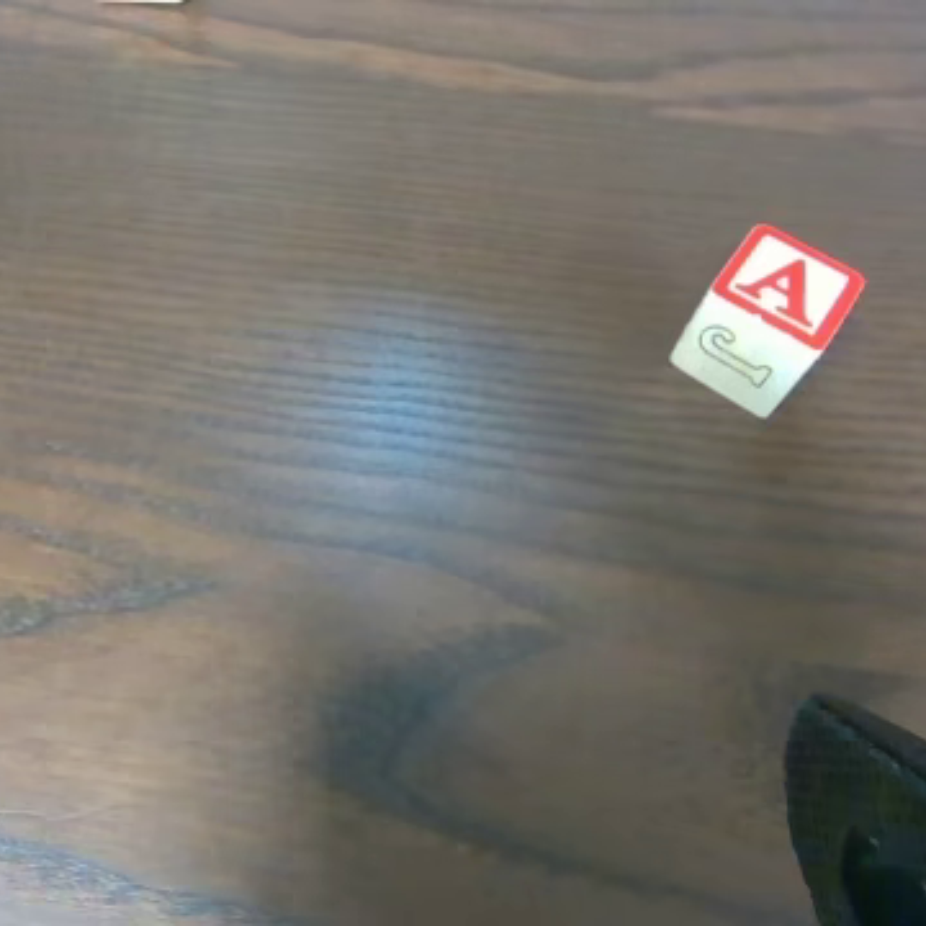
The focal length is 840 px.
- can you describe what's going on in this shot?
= a small block with a letter on its top sits on a dark brown wooden surface, over on the right side. a black gripper part pokes in at the bottom right corner, and a sliver of something pale shows at the top left edge. there's also a soft bluish glare on the wood.
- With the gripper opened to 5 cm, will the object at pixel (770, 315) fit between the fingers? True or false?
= true
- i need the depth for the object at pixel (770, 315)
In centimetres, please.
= 19.6
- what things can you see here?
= a letter block, a wooden surface, part of a black gripper, and a bit of something pale at the top edge
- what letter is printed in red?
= a capital a
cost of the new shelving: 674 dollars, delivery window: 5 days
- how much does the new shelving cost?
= the new shelving costs 674 dollars.
